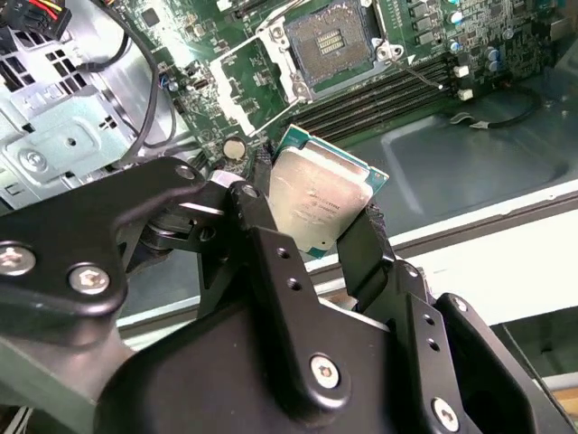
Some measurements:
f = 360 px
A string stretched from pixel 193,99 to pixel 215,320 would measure 27.8 cm.
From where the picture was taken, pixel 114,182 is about 8.6 cm away.
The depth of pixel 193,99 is 31.1 cm.
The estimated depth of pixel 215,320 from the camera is 7.1 cm.
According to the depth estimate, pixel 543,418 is 8.1 cm from the camera.
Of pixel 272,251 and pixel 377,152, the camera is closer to pixel 272,251.
